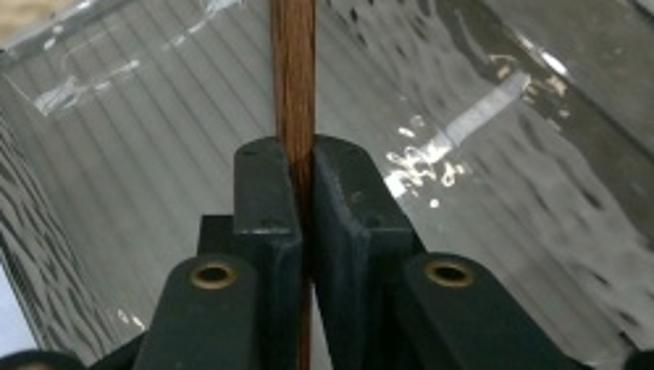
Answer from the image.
From the viewpoint of this photo, the spot at (403,255) is 7.4 cm away.
The spot at (211,266) appears at a camera distance of 6.9 cm.
The distance from the camera to the spot at (471,310) is 6.4 cm.
